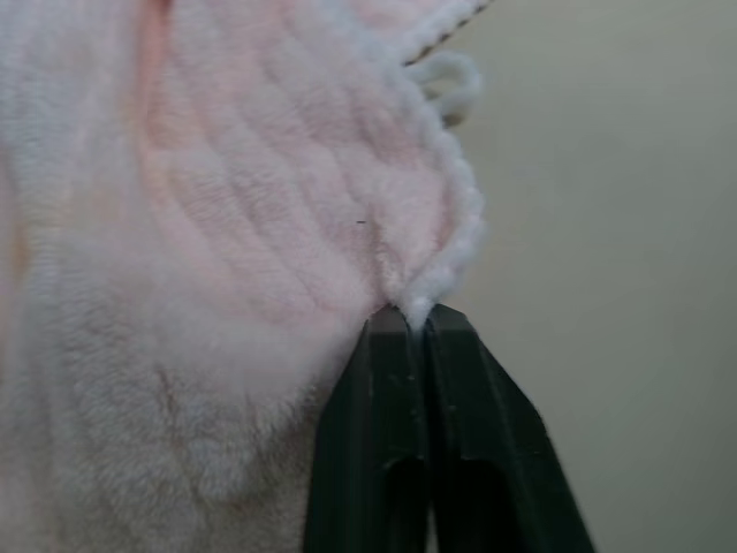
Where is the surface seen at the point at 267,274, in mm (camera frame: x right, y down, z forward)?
(-22, -1, 100)

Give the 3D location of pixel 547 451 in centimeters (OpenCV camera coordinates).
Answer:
(2.5, 2.4, 6.2)

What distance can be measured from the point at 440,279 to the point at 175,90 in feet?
0.27

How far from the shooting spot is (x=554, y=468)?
6.0 centimetres

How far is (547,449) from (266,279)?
2.55 inches

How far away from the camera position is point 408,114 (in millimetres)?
113

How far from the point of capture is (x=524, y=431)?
6.4cm

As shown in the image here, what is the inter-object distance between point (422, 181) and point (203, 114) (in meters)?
0.06

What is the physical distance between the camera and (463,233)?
0.09m

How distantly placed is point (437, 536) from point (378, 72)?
0.10m

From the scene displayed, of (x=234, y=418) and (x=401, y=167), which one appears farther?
(x=401, y=167)

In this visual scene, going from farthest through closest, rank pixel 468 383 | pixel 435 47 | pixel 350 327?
pixel 435 47 > pixel 350 327 > pixel 468 383

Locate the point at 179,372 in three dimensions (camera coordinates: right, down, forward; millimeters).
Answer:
(-34, 17, 80)

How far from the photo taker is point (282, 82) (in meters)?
0.11

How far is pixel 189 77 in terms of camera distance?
0.11 m

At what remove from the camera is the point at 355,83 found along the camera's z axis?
114mm

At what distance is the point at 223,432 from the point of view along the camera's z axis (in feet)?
0.25

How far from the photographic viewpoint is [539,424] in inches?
2.56

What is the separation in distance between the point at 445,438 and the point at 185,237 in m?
0.07

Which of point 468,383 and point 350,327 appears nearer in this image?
point 468,383

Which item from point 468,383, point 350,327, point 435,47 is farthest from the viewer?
point 435,47

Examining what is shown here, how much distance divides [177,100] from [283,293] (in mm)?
58
